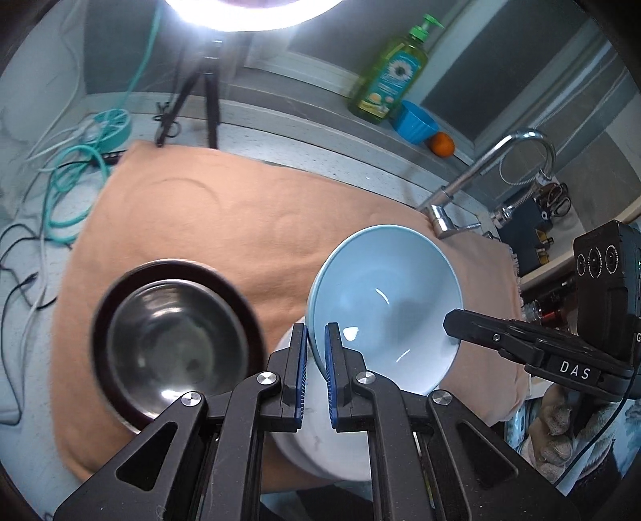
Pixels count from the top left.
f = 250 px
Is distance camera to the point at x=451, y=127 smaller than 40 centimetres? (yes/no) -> No
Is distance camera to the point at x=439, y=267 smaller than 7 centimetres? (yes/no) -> No
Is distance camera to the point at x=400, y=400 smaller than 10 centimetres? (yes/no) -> Yes
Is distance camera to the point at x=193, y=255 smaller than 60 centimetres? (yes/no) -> Yes
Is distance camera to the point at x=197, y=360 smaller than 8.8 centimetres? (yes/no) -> No
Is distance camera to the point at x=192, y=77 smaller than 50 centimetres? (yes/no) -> Yes
